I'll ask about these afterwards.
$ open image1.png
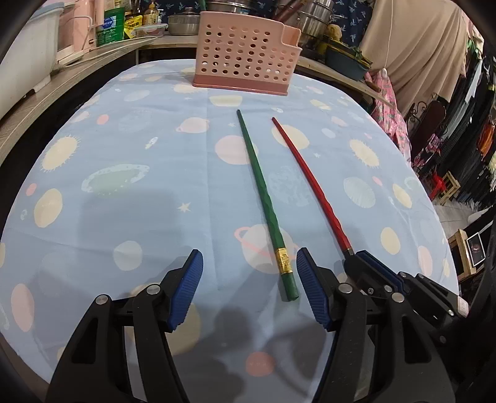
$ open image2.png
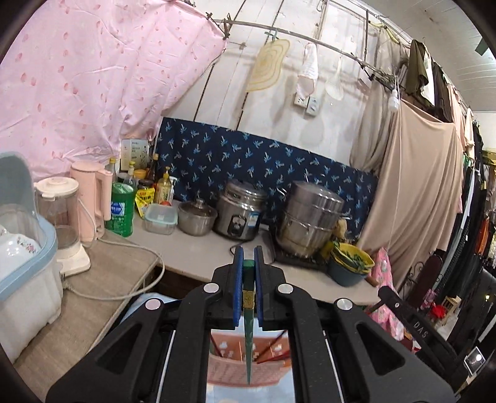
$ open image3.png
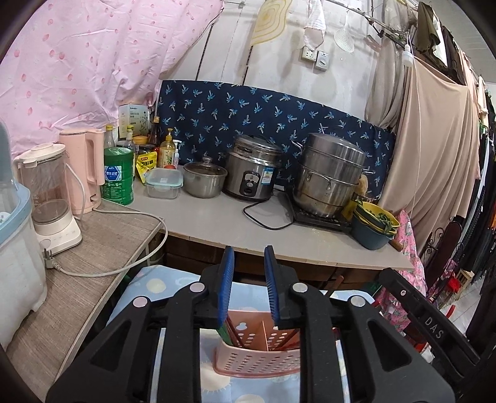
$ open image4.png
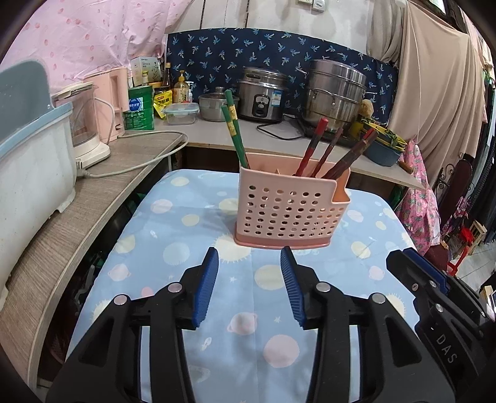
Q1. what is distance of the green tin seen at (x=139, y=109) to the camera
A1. about 0.550 m

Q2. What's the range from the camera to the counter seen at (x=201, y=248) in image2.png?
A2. about 0.775 m

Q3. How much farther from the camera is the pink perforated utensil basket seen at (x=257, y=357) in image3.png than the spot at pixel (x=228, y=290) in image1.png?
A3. 0.067 m

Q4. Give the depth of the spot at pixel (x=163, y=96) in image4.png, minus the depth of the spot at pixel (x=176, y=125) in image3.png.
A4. -0.231 m

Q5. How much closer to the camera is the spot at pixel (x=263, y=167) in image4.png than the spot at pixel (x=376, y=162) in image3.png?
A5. 0.619 m

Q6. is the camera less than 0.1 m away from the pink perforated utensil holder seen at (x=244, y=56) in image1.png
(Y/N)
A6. N

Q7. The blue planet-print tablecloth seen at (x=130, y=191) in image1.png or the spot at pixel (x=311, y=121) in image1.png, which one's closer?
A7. the blue planet-print tablecloth seen at (x=130, y=191) in image1.png

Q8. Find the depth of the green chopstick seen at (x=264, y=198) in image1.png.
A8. about 0.167 m

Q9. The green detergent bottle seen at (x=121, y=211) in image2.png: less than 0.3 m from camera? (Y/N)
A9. N

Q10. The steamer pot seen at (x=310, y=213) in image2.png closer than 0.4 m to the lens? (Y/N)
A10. N

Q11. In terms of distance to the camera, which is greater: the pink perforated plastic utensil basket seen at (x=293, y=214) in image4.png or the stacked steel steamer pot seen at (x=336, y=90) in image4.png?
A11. the stacked steel steamer pot

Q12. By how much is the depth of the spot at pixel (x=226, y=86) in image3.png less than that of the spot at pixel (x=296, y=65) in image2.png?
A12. 0.158 m

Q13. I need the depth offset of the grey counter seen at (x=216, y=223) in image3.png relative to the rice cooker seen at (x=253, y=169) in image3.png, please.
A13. about -0.146 m

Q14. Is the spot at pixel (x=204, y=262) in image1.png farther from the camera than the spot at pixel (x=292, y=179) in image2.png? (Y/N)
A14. N

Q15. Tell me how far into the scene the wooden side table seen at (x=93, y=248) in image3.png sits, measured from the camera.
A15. about 0.327 m

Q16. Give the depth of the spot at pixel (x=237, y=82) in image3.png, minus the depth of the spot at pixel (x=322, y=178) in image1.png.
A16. 0.765 m

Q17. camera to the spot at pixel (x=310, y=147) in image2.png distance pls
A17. about 1.194 m

